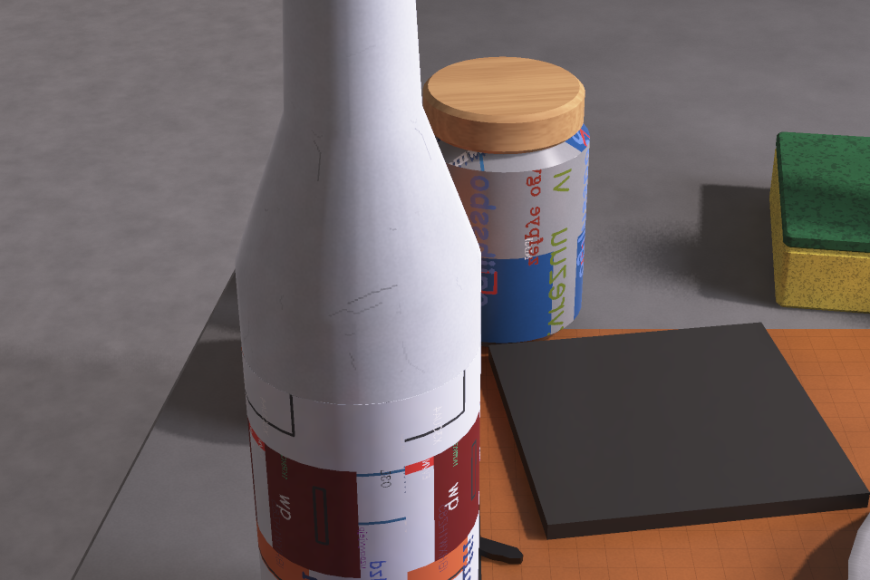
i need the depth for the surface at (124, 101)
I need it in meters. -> 2.946m.
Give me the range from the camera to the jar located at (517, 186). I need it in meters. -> 0.540m.
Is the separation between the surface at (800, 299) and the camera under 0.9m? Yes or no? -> Yes.
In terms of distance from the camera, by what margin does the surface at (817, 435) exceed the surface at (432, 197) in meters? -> 0.177m.
